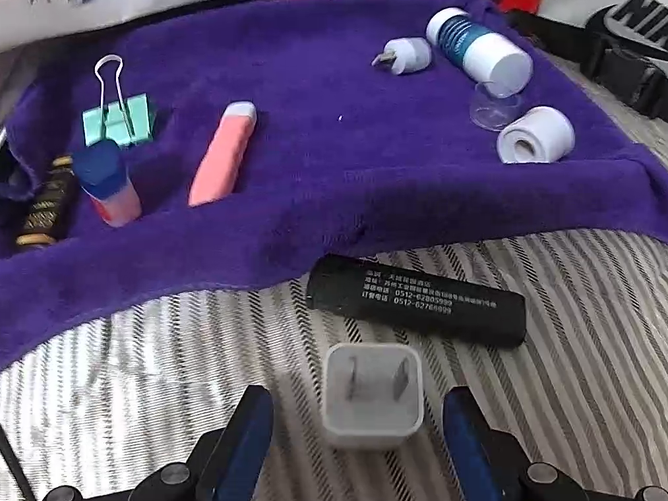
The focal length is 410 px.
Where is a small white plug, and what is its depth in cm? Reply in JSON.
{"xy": [407, 56], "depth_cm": 21.4}
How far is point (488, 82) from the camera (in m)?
0.208
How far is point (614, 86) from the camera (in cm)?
25.5
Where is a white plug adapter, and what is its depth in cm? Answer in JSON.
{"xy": [373, 396], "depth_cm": 10.4}
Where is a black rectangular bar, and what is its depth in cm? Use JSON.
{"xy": [415, 300], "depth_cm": 13.7}
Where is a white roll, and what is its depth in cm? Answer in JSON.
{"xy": [537, 134], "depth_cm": 16.3}
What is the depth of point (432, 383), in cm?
13.4
